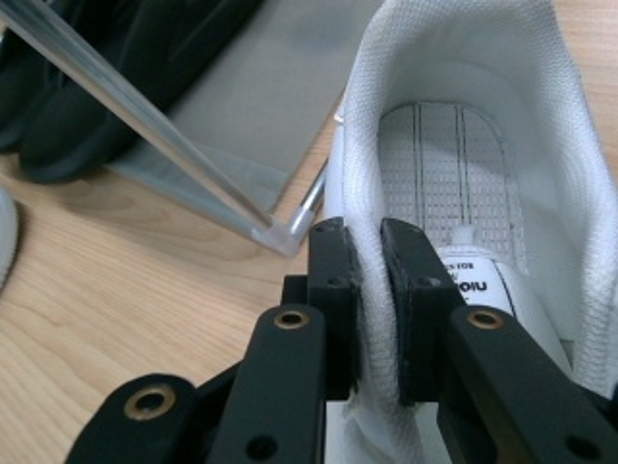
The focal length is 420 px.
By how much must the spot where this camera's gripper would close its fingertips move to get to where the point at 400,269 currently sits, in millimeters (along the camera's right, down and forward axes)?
(4, 1, -29)

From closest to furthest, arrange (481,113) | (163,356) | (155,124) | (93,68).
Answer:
(93,68), (155,124), (481,113), (163,356)

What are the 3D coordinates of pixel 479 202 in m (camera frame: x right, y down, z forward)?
(0.066, -0.012, 0.159)

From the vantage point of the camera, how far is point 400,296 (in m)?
0.080

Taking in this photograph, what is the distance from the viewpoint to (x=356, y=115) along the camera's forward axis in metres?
0.121

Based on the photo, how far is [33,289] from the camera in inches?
12.32

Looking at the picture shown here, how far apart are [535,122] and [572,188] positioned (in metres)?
0.037

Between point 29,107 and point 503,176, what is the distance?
35.7 cm

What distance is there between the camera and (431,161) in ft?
0.543

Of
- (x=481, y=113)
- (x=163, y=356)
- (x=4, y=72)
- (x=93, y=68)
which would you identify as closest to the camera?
(x=93, y=68)

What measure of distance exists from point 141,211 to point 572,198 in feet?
0.881

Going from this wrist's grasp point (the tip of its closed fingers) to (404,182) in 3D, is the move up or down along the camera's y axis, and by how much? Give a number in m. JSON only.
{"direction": "up", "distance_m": 0.026}

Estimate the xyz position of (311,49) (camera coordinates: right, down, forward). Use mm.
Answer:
(2, -128, 294)

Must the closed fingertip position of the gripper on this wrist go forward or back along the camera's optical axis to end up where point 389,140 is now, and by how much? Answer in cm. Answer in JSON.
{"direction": "forward", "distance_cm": 5.6}

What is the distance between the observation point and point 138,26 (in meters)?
0.292

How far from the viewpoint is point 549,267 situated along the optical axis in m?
0.133

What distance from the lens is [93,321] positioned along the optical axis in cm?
27.9

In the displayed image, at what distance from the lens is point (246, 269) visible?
0.815 feet

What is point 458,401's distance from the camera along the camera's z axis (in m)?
0.069

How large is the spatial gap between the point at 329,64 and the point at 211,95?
0.092 m

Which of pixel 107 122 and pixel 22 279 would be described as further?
pixel 22 279

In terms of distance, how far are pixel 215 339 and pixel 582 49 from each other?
258mm

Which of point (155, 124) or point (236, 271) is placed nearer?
point (155, 124)

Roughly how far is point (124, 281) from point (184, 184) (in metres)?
0.075

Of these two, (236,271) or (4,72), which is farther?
(4,72)

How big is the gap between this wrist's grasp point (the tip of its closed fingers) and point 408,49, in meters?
0.068

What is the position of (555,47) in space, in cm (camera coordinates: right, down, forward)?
(7.1, -5.3, 11.7)
